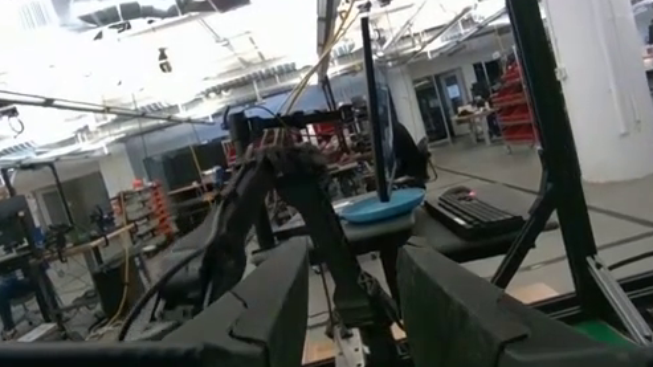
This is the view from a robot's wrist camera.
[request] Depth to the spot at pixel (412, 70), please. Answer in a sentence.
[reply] The z-distance from the camera to the spot at pixel (412, 70) is 200.8 inches.
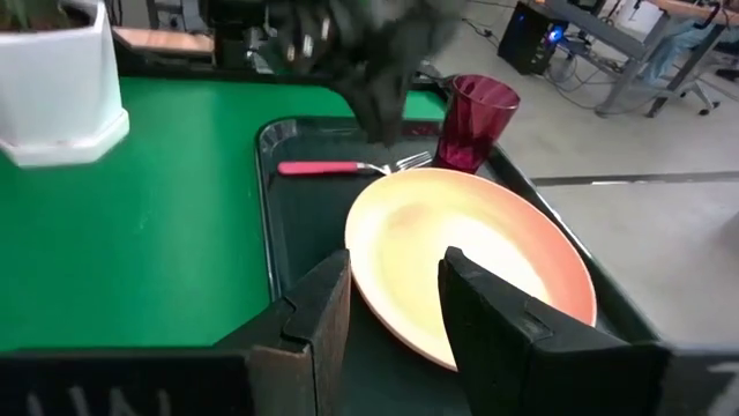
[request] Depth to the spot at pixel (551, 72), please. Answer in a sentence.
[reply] The z-distance from the camera to the spot at pixel (551, 72) is 145.8 inches.
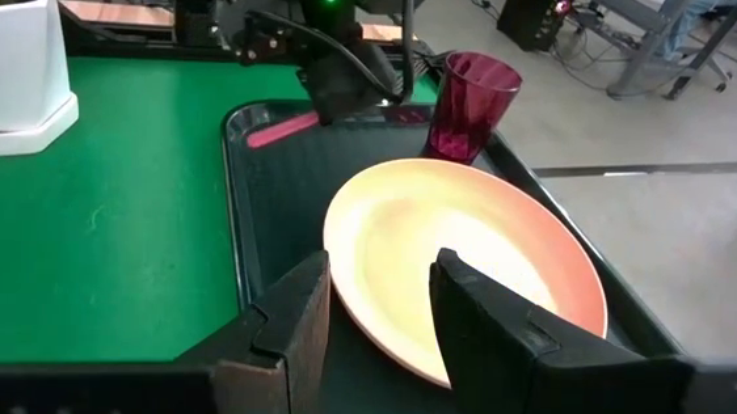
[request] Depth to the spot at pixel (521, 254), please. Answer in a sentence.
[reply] The z-distance from the camera to the spot at pixel (521, 254) is 16.8 inches.
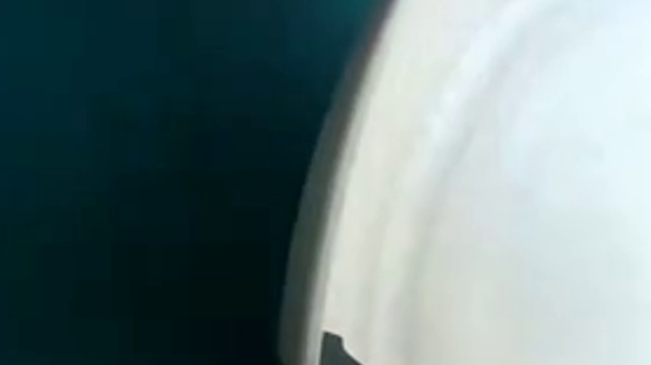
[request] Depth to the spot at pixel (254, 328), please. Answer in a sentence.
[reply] The z-distance from the camera to the spot at pixel (254, 328) is 8.0 inches.
